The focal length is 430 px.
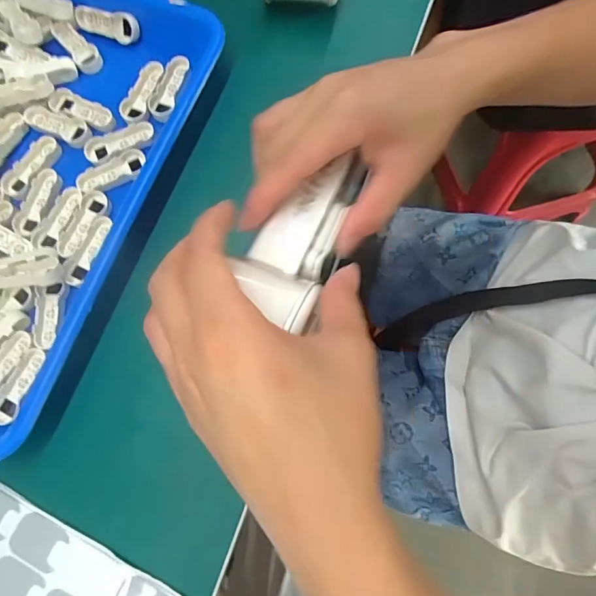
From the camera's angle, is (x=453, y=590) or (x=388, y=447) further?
(x=453, y=590)

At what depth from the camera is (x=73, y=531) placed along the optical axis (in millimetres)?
261

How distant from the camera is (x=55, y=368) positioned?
0.268 metres

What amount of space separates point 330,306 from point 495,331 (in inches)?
11.21

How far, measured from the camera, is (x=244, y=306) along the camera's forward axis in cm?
16.1

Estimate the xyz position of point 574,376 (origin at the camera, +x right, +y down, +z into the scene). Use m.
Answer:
(0.227, 0.064, 0.355)

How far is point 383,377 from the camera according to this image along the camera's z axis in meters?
0.474

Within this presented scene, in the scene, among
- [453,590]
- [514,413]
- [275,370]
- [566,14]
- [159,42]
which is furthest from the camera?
[453,590]

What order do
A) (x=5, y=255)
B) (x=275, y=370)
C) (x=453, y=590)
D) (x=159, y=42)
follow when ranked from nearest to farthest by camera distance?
1. (x=275, y=370)
2. (x=5, y=255)
3. (x=159, y=42)
4. (x=453, y=590)

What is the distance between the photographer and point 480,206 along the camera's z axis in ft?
2.874

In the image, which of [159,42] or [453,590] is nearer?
[159,42]

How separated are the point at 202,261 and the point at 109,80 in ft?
0.825

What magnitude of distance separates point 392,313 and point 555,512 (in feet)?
0.798

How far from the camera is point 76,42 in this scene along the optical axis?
33.1cm

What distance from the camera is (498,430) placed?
1.257ft

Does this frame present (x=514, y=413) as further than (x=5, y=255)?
Yes

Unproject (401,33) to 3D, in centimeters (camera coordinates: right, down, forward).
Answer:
(8.1, -20.8, 33.9)

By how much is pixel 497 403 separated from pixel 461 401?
37 mm

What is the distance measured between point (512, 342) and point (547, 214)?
2.187 ft

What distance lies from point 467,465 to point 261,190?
318 millimetres

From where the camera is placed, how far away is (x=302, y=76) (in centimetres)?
33.8

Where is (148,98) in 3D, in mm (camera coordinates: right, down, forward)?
(-108, -144, 312)

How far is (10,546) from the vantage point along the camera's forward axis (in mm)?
259
